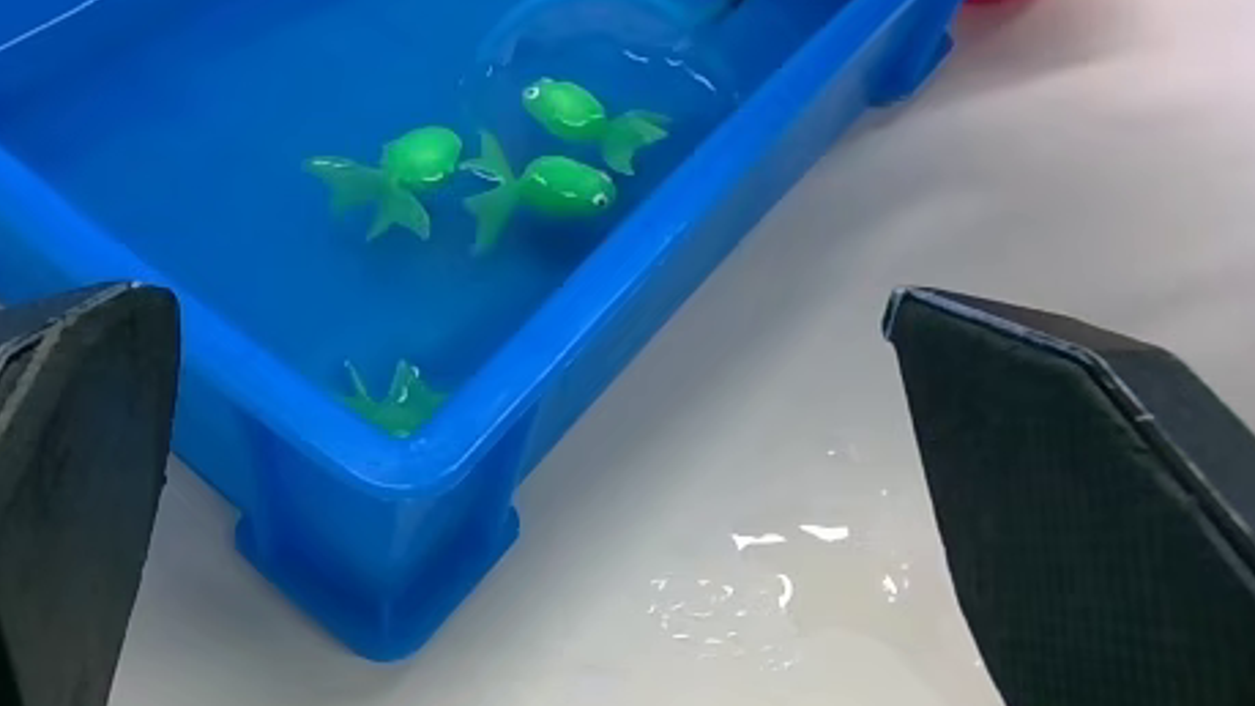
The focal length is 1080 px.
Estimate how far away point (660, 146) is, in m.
0.284
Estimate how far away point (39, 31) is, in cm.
27.6
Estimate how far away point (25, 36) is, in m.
0.270
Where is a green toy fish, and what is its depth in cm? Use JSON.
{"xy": [564, 108], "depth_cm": 28.2}
